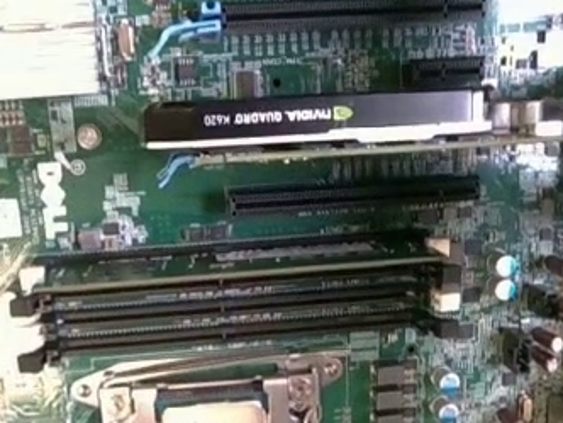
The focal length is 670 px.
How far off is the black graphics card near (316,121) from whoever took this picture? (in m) about 0.168 metres
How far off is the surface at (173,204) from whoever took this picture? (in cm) about 23.5 centimetres
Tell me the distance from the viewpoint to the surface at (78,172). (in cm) about 22.7 centimetres
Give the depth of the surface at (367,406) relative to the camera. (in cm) about 26.1 centimetres
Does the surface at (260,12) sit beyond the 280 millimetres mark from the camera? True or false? false
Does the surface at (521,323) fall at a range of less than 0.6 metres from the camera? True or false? true
